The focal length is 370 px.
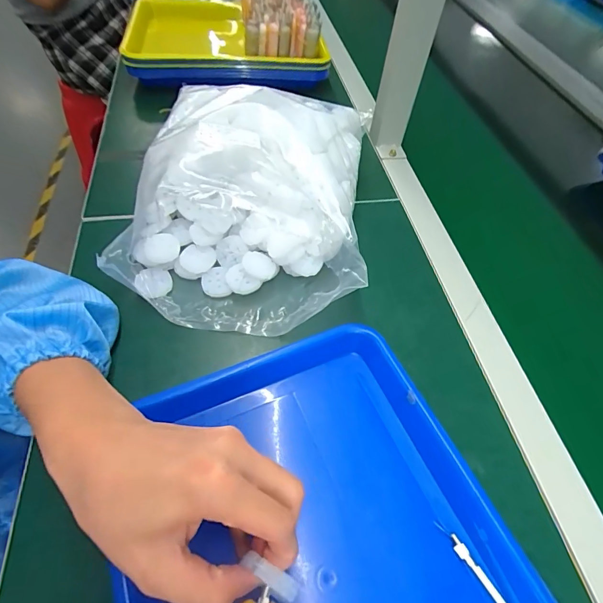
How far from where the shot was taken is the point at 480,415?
32.6 cm

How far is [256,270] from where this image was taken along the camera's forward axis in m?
0.385

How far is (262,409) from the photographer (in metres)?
0.319

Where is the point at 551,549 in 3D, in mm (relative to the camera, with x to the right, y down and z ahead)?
(187, 186, 280)

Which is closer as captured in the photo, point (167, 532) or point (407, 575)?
point (167, 532)

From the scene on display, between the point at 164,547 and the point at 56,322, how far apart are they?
192 mm

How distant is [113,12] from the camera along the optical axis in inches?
43.14

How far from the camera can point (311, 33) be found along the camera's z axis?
625 millimetres

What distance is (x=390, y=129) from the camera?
1.790ft

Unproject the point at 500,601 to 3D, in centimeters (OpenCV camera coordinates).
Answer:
(13.3, 20.0, 25.0)

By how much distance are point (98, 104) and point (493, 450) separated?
4.430 ft

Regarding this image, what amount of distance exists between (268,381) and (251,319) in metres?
0.071

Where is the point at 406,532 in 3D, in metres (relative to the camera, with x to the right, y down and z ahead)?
(0.076, 0.169, 0.273)

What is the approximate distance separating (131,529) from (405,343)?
0.270 m

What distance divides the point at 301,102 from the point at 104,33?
91.1 centimetres

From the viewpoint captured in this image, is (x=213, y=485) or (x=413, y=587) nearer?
(x=213, y=485)

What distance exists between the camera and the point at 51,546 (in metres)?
0.272

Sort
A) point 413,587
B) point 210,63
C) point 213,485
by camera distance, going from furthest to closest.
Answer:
point 210,63 > point 413,587 > point 213,485

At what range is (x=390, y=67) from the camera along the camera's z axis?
0.490 m

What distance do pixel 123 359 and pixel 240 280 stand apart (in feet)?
0.432

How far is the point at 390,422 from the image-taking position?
31.5 centimetres

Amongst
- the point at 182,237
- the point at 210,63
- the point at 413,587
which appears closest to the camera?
the point at 413,587
